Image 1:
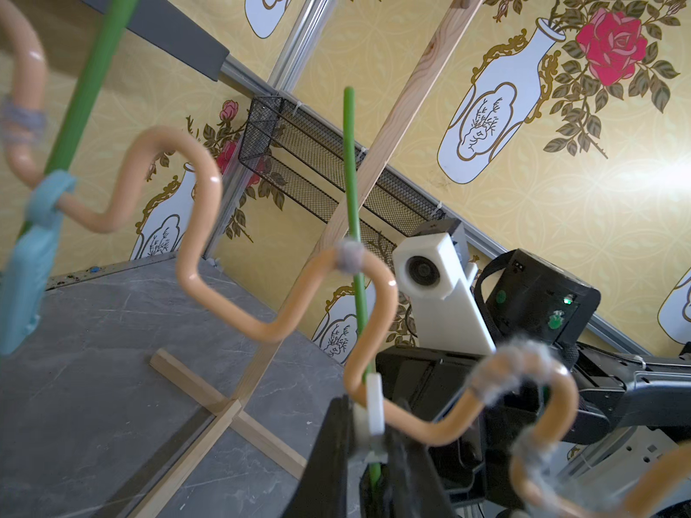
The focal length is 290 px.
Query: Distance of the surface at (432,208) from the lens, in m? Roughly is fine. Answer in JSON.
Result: {"answer_m": 0.61}
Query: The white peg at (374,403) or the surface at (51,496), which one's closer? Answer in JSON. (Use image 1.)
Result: {"answer": "white peg at (374,403)"}
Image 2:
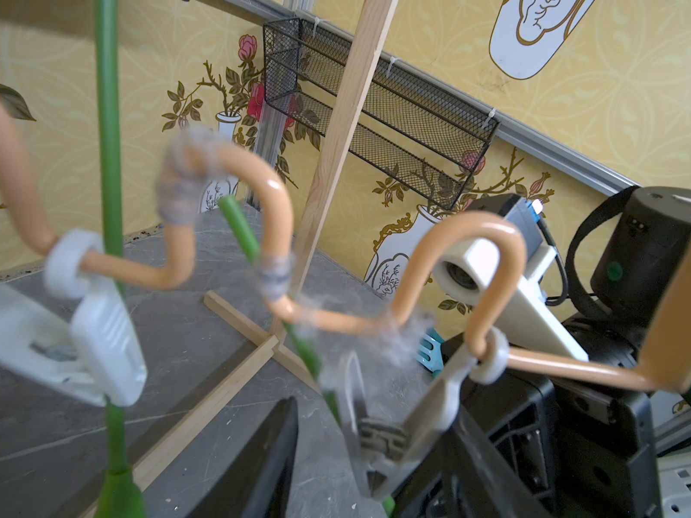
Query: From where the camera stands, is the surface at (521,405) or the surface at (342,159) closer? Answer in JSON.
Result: {"answer": "surface at (521,405)"}
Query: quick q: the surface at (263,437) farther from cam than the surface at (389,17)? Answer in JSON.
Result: {"answer": false}
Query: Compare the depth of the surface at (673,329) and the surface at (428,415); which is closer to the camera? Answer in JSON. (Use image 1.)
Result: {"answer": "surface at (428,415)"}
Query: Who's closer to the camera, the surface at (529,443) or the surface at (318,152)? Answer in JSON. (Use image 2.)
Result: {"answer": "surface at (529,443)"}
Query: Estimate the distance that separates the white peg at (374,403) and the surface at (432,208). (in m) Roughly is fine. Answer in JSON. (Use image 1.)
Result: {"answer_m": 0.57}
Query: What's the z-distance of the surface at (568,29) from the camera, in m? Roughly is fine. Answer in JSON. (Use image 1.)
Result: {"answer_m": 0.52}
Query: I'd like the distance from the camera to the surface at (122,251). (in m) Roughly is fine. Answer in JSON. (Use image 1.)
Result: {"answer_m": 0.58}
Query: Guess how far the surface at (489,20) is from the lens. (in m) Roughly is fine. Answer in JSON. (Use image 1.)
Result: {"answer_m": 0.55}
